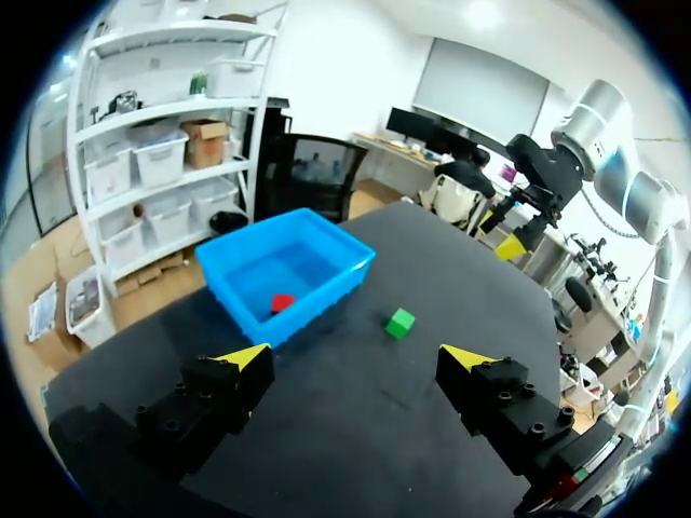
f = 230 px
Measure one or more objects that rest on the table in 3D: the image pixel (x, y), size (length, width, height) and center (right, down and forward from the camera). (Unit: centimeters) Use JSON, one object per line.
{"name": "green cube", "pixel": [401, 324], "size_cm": [3.1, 3.0, 2.8], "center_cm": [8.2, 10.2, 33.2]}

